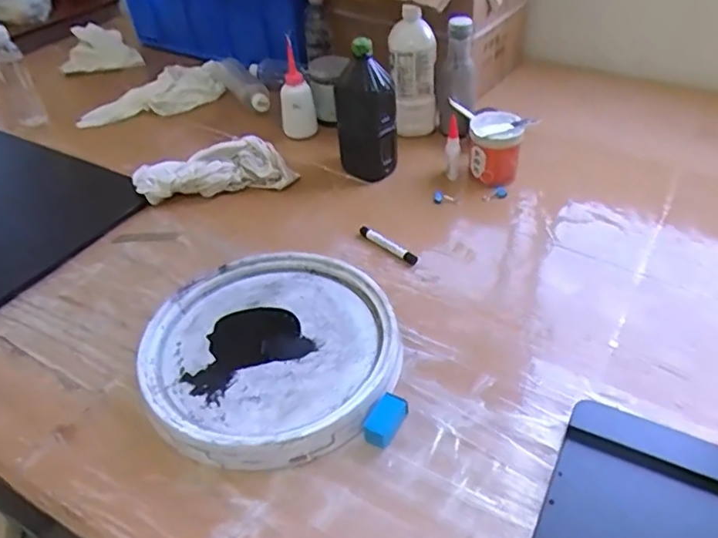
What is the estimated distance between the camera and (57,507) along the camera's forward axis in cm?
61.3

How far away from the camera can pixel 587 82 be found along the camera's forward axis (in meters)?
1.39

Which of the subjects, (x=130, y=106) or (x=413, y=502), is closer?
(x=413, y=502)

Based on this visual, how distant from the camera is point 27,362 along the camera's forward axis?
765 millimetres

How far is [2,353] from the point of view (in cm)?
77.5

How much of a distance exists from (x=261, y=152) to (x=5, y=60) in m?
0.57

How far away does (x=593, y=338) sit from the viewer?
2.396ft

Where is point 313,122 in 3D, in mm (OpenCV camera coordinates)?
(-85, -275, 1131)

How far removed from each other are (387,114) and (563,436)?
55.5cm

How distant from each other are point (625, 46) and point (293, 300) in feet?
3.58

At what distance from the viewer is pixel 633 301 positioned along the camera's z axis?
77.7cm

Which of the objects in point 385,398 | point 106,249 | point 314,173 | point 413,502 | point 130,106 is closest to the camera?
point 413,502

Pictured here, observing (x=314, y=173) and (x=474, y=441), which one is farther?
(x=314, y=173)

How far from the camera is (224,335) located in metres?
0.75

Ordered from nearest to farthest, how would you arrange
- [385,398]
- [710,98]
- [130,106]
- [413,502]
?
[413,502]
[385,398]
[130,106]
[710,98]

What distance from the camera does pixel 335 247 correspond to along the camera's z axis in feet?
2.96

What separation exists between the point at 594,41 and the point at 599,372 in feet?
3.23

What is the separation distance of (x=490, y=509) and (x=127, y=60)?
133.7 centimetres

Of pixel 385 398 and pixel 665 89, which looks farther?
pixel 665 89

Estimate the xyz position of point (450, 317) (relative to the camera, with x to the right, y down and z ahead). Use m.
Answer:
(0.119, 0.064, 0.778)

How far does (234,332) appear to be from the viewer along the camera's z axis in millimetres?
753

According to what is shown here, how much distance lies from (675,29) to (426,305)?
104.5 cm

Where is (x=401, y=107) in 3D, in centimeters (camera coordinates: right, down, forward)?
(7.6, -28.6, 106.0)
